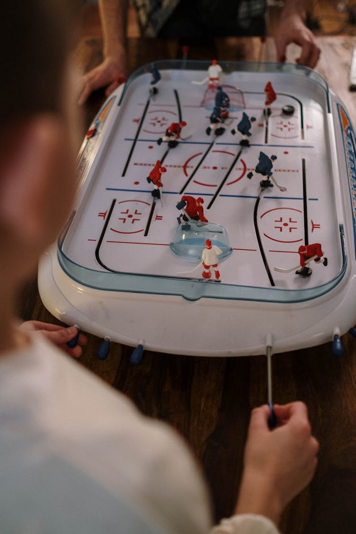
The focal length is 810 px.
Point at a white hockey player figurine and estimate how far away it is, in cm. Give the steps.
Pixel: (210, 259)
Opposite edges: (210, 239), (210, 277)
Apparent size = 277 − 239 = 38 px
Physical size ≈ 6.0 cm
Distance = focal length × physical size ÷ apparent size = 810 × 6.0 ÷ 38 = 127.9 cm
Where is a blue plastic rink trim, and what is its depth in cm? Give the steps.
Pixel: (192, 284)
Opposite edges: (64, 271), (333, 288)
Apparent size = √((333 − 64)² + (288 − 271)²) = 270 px
Physical size ≈ 42.0 cm
Distance = focal length × physical size ÷ apparent size = 810 × 42.0 ÷ 270 = 126.0 cm
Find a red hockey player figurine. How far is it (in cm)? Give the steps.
Pixel: (156, 178)
Opposite edges: (155, 196), (158, 159)
Apparent size = √((158 − 155)² + (196 − 159)²) = 37 px
Physical size ≈ 6.6 cm
Distance = focal length × physical size ÷ apparent size = 810 × 6.6 ÷ 37 = 144.5 cm
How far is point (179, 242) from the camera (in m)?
1.349
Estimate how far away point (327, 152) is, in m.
1.538
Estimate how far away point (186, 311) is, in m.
1.254
